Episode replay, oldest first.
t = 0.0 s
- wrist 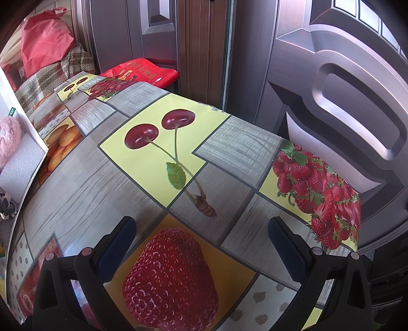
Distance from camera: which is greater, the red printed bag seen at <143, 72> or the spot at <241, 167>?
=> Looks like the red printed bag seen at <143, 72>.
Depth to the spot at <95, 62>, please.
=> Estimated at 448 mm.
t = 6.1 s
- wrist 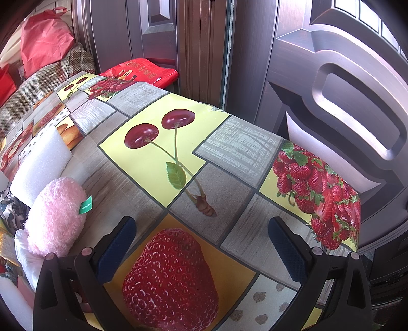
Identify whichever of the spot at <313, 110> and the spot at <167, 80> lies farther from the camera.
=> The spot at <167, 80> is the farther one.
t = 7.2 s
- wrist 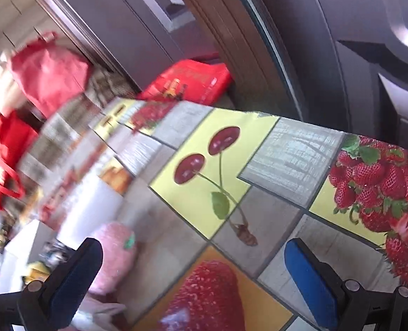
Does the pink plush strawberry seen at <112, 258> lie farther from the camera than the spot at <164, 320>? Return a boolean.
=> true
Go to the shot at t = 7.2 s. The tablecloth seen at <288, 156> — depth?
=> I'd say 163 mm.
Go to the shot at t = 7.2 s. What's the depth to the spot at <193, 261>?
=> That's 152 mm.
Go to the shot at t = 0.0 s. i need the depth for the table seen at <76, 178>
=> 131 mm or so.
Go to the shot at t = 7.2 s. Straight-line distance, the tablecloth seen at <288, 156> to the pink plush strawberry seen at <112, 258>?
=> Approximately 165 mm.
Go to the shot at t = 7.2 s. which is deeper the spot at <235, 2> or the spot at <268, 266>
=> The spot at <235, 2> is farther.
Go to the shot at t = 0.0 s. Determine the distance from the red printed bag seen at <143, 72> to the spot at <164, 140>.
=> Straight line: 540 mm.
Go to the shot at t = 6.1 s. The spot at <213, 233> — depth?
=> About 106 mm.
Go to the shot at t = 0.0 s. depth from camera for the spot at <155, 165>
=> Its depth is about 139 mm.
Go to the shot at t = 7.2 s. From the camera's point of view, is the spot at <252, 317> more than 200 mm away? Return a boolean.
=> false
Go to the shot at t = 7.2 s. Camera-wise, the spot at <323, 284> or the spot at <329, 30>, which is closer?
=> the spot at <323, 284>
